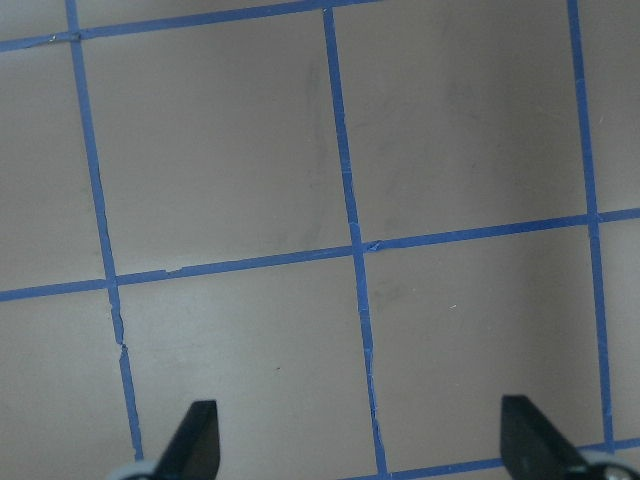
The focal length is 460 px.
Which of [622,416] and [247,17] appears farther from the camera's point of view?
[622,416]

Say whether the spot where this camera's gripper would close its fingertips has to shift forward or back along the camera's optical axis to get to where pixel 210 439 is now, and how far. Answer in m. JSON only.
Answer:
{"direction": "back", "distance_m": 0.025}

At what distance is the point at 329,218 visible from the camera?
454mm

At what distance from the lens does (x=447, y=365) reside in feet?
1.52

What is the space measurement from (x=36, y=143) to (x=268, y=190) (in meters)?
0.23

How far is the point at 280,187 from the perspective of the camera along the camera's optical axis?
452mm

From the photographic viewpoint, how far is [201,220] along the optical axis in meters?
0.45

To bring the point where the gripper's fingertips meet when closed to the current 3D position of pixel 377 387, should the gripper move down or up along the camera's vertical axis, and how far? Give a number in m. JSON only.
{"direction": "down", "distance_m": 0.088}

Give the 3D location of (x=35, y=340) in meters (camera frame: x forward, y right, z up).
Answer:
(0.456, -0.282, -0.097)

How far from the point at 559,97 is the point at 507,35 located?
0.08 meters

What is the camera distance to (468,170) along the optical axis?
454 millimetres

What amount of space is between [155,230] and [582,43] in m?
0.45

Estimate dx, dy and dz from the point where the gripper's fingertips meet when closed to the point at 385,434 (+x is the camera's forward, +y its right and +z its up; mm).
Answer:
(307, 52, -137)

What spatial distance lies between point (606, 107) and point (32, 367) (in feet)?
2.03

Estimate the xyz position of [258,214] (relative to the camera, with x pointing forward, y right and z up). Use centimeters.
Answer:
(45.3, -6.1, 2.7)

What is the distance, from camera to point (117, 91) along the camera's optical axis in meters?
0.44

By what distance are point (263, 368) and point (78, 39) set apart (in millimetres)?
364

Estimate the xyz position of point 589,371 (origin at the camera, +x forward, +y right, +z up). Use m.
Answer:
(0.467, 0.271, -0.131)

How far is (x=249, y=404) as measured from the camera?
0.46m

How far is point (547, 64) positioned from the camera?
44.9cm

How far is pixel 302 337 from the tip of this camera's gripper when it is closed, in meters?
0.30

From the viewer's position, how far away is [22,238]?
1.478ft

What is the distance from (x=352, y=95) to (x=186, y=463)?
39.3cm
